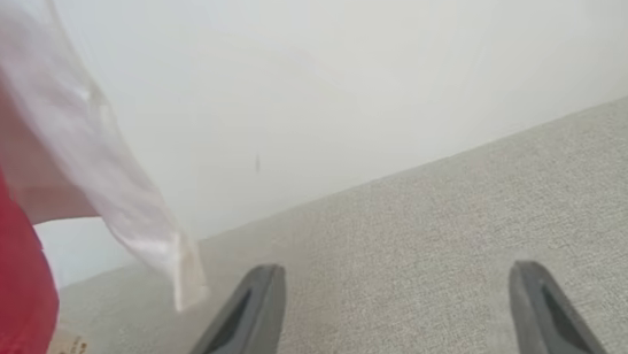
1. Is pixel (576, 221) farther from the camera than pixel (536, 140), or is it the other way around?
pixel (536, 140)
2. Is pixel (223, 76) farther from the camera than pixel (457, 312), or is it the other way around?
pixel (223, 76)
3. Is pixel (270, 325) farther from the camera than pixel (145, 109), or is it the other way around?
pixel (145, 109)
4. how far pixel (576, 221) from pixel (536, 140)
approx. 0.125m
